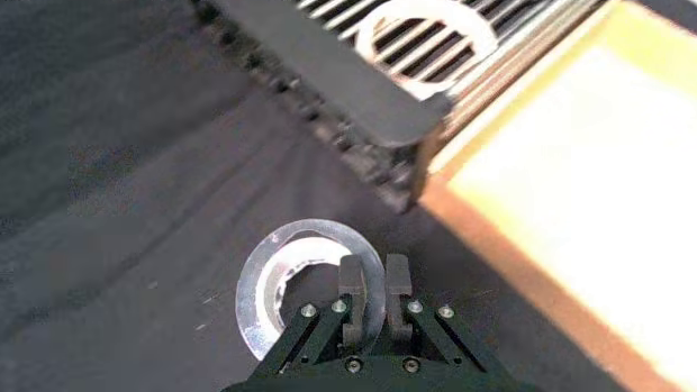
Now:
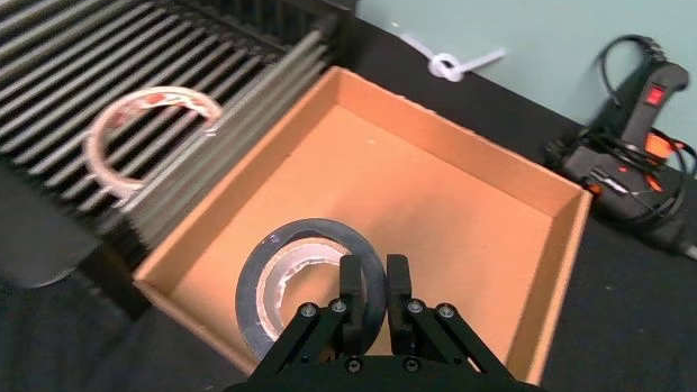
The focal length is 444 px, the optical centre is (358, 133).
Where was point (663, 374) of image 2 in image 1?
out of view
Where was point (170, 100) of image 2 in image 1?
[430, 10]
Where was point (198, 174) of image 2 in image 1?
[497, 78]
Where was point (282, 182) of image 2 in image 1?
[542, 111]
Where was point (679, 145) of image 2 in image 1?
out of view
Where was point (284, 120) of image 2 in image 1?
[566, 43]
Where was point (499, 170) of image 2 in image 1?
out of view
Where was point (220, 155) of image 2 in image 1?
[514, 64]
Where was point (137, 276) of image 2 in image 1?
[431, 167]
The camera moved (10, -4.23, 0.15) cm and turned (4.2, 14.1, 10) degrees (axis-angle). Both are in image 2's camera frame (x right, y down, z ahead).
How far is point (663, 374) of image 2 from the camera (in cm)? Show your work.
Match in image 1: out of view, so can't triangulate
Depth by eye ≈ 25.9 cm
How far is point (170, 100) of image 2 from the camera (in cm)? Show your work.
Match in image 1: (430, 10)
Lens distortion: small
Corrected for the turn = (430, 10) rotated by (-4.2, -14.1, -10) degrees = (301, 44)
Shift in x = 301 - 170 = 131 px
Pixels from centre = 301 - 358 = -57 px
Depth = (focal length · move right - pixels from centre · move ahead) / shift = (444 · 10 - (-57) · 0.15) / 131 = (4440 - (-8.55)) / 131 = 4448.55 / 131 = 34.0 cm
